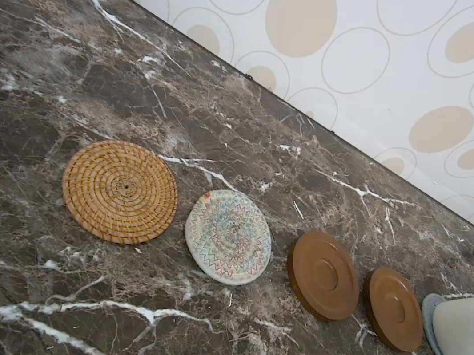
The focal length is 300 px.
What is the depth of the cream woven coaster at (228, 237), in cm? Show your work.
Actual span ≈ 10.4 cm
Opposite edges: (200, 197), (257, 277)
Span in pixels = √((257 − 200)² + (277 − 197)²) = 98 px
Distance from the camera = focal length × actual span / span in pixels = 300 × 10.4 / 98 = 31.8 cm
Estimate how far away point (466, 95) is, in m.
0.507
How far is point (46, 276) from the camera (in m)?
0.236
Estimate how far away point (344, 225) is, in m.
0.455
